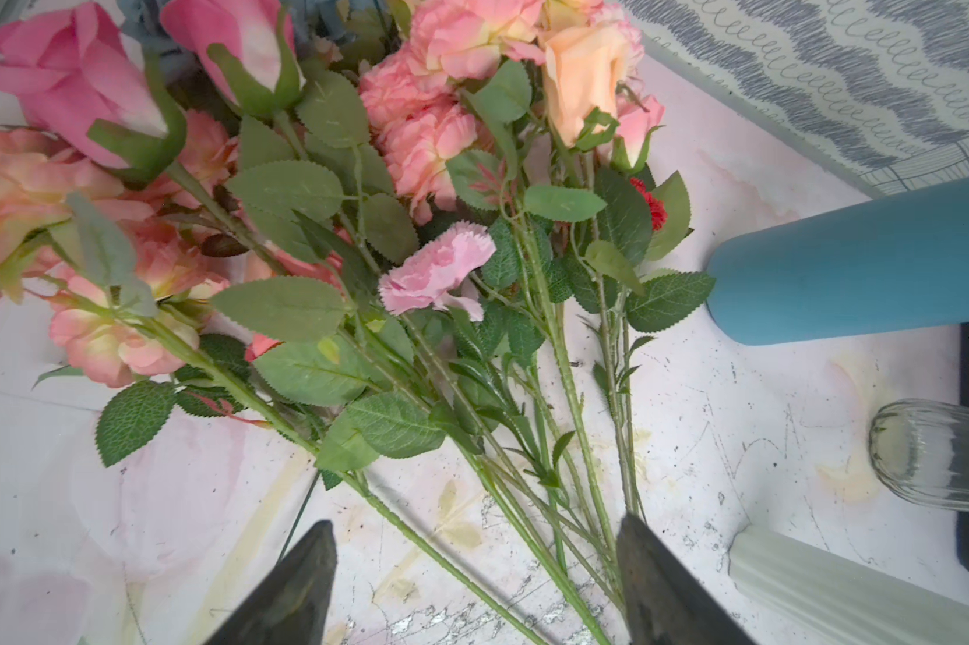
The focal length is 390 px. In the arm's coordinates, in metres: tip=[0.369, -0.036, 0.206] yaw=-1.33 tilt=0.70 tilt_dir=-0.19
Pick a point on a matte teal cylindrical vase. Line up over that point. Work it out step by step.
Matte teal cylindrical vase: pixel (934, 257)
Going straight down, the gripper lands at: (395, 448)
Offset right in the picture ≈ 0.294 m
Offset up in the picture ≈ 0.101 m
Picture right, in the arm's axes = (cos(yaw), sin(yaw)) = (cos(-1.33), sin(-1.33)) = (0.238, -0.971)
Picture up, in the arm's axes = (-sin(yaw), cos(yaw)) = (0.971, 0.238)
Move = offset right · picture right + offset up · picture up = 0.294 · (0.238, -0.971) + 0.101 · (0.971, 0.238) = (0.168, -0.261) m
New position = tip + move = (0.369, -0.036) + (0.168, -0.261) = (0.537, -0.297) m
Distance to move = √(0.168² + (-0.261)²) = 0.310 m
Lined up before moving (within 0.02 m)? 0.310 ≥ 0.02, so no
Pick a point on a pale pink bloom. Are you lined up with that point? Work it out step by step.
Pale pink bloom: pixel (67, 70)
Going straight down, the gripper lands at: (395, 448)
Offset right in the picture ≈ -0.128 m
Offset up in the picture ≈ 0.138 m
Picture right, in the arm's axes = (cos(yaw), sin(yaw)) = (cos(-1.33), sin(-1.33)) = (0.238, -0.971)
Picture up, in the arm's axes = (-sin(yaw), cos(yaw)) = (0.971, 0.238)
Move = offset right · picture right + offset up · picture up = -0.128 · (0.238, -0.971) + 0.138 · (0.971, 0.238) = (0.104, 0.157) m
New position = tip + move = (0.369, -0.036) + (0.104, 0.157) = (0.473, 0.121) m
Distance to move = √(0.104² + 0.157²) = 0.188 m
Lined up (within 0.02 m)? 0.188 ≥ 0.02, so no
